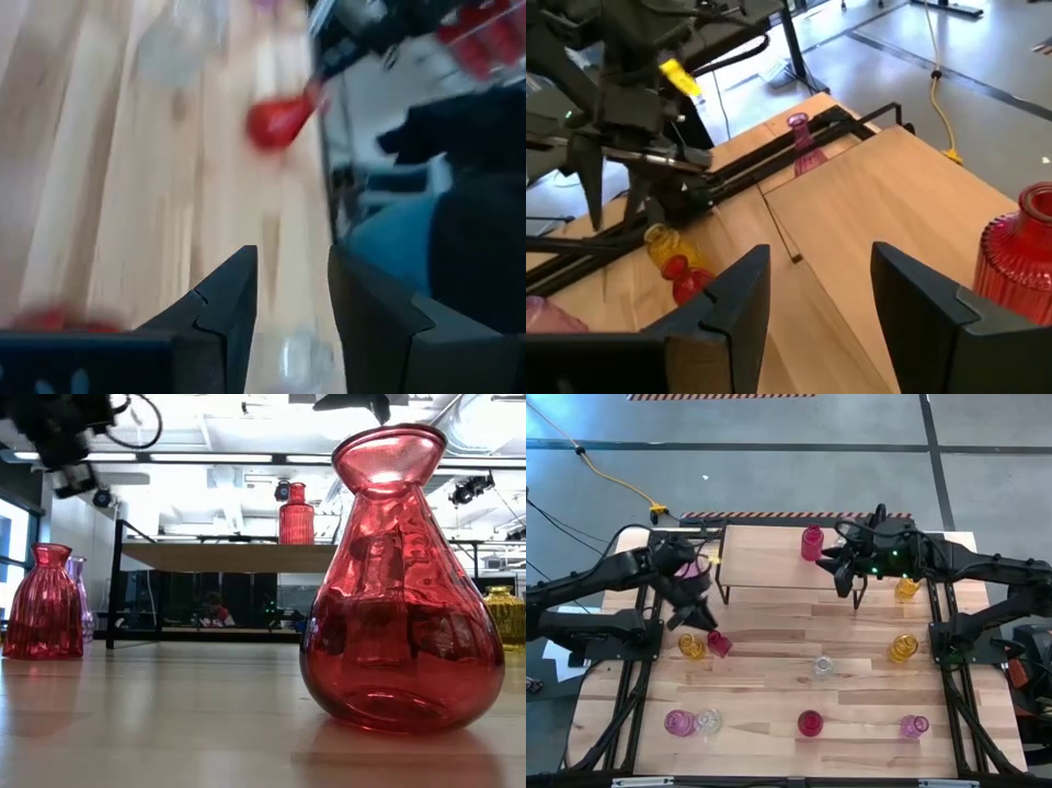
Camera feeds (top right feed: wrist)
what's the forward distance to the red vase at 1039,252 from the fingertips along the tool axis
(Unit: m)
0.075

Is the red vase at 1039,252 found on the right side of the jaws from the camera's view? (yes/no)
yes

